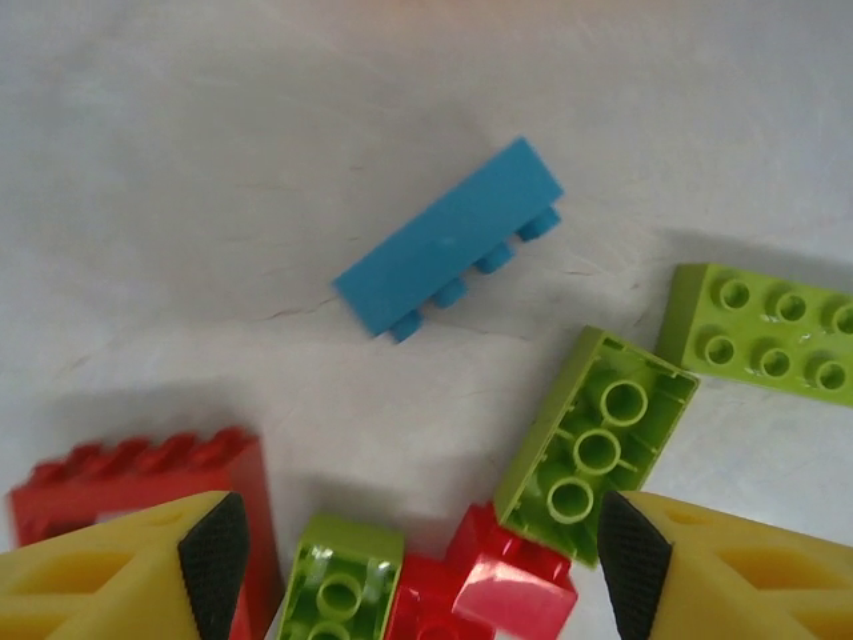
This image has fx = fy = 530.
Q1. Swinging the camera right or left: which one points it more away from the flat lime plate at x=767, y=334?
A1. left

Q2. Bucketing x into two bins where bin 0 is the right half, which does the upturned lime brick at x=597, y=443 fall in, column 0 or column 1?
A2. column 0

Q3. Which edge should a side-to-side scan start from, left or right, if the blue brick at x=447, y=240 is meant to come after the upturned lime brick at x=597, y=443?
A3. right

